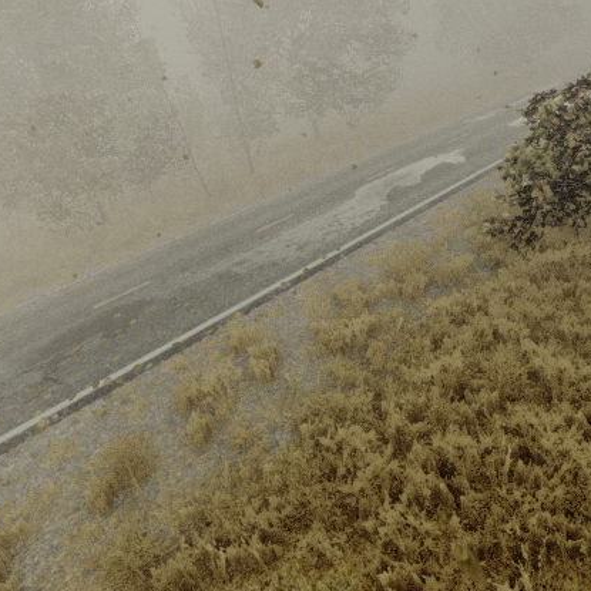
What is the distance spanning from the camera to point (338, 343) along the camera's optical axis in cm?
714

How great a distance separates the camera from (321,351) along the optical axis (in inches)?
291

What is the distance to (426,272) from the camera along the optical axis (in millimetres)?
9021

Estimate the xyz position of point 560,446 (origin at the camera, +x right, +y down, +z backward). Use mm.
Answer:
(2484, 1404, -4323)

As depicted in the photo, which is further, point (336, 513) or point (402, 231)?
point (402, 231)

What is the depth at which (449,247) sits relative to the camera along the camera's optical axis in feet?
32.3

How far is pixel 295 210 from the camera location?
14.8 metres

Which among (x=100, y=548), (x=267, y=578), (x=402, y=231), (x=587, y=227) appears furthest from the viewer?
(x=402, y=231)

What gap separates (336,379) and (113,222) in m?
16.8

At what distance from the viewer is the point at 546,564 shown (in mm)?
3839

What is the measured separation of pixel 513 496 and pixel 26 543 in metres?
5.33

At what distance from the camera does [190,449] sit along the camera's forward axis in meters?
6.19

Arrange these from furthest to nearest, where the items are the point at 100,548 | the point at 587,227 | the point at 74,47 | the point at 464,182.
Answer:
the point at 74,47, the point at 464,182, the point at 587,227, the point at 100,548

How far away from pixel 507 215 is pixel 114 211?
20.4 metres

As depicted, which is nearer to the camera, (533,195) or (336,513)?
(336,513)

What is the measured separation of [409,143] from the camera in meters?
20.9

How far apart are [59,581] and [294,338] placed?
4.55 meters

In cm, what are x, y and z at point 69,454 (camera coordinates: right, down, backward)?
(-323, 226, -668)

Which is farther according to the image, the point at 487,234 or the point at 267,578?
the point at 487,234

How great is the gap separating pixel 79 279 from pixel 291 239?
23.2ft

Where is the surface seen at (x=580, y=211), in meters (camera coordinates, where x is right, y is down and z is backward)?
(4.50, -1.34, -7.09)

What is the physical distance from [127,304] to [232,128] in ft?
58.1

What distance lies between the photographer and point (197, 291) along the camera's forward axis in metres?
10.6
